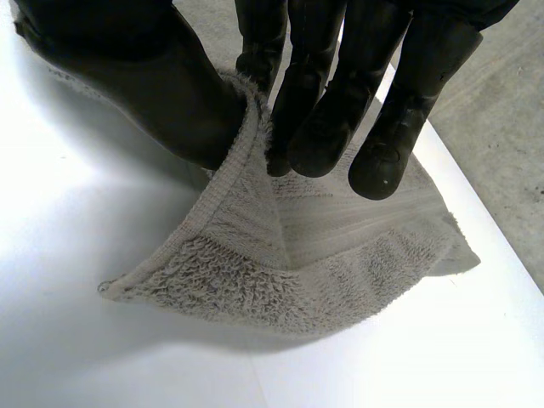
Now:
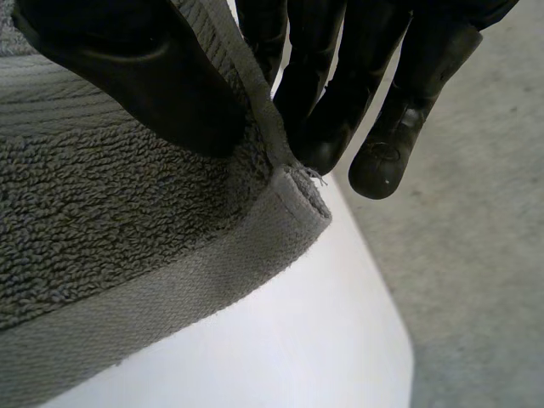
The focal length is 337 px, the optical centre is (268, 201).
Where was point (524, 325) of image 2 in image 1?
out of view
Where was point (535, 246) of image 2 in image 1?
out of view
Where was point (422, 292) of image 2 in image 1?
out of view
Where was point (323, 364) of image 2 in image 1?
out of view
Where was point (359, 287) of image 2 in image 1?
out of view
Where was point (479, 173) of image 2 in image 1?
out of view
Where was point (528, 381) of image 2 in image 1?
out of view
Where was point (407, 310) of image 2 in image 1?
out of view
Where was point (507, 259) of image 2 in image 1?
out of view
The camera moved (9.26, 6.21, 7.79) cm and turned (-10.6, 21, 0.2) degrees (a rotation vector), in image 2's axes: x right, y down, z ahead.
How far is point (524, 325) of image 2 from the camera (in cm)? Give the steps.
Same point in image 1: out of view, so can't triangulate
Depth by eye ≈ 48.1 cm
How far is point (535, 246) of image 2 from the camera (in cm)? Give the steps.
Same point in image 1: out of view, so can't triangulate
Depth by eye ≈ 45.6 cm
